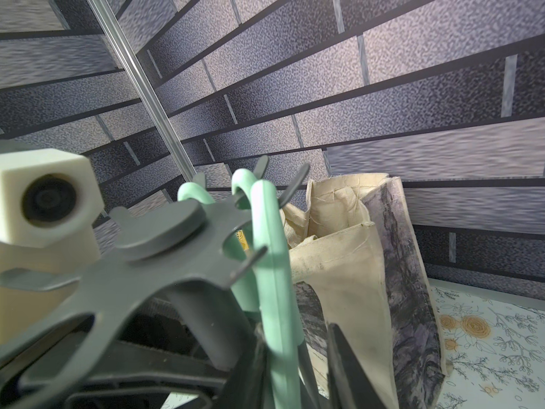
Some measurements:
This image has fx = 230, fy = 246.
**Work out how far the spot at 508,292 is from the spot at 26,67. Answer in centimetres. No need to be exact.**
~113 cm

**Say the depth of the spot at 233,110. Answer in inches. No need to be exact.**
~24 in

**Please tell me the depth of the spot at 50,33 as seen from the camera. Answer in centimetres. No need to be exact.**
~61 cm

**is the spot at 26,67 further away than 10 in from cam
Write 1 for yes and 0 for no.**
1

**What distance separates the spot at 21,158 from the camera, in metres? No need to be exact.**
~0.10 m

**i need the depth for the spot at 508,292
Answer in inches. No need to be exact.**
~16 in

